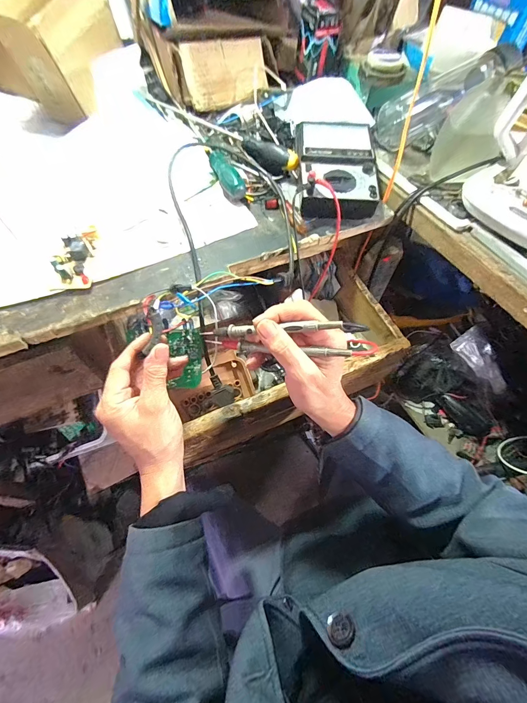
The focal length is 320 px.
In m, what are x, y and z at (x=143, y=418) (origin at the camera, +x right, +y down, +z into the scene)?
(-0.117, 0.066, 0.308)

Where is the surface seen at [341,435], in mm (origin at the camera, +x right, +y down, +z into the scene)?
(85, 91, 341)

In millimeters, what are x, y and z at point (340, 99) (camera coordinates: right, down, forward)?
(128, -420, 526)

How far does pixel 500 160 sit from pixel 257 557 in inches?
27.41

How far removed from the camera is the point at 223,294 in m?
0.56

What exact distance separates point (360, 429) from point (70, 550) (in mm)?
988

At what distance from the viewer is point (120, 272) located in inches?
15.64

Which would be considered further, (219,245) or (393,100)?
(393,100)

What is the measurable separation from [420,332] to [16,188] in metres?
0.84

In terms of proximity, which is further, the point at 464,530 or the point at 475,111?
the point at 475,111

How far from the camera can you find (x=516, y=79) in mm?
392

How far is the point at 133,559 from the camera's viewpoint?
30.0 cm

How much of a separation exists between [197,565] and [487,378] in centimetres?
64.3

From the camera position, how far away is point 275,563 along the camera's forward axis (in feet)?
1.65

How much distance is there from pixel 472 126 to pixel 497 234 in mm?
163

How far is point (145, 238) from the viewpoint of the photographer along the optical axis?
423 millimetres

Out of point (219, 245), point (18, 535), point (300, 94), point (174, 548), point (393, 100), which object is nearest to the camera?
point (174, 548)

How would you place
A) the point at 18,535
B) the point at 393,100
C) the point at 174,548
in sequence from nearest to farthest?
1. the point at 174,548
2. the point at 393,100
3. the point at 18,535

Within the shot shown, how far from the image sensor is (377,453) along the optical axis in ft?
1.09

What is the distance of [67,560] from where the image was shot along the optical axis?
88.3cm

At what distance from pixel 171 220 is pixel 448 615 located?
487 mm

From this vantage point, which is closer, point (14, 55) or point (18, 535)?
point (14, 55)

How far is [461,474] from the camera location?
340 millimetres
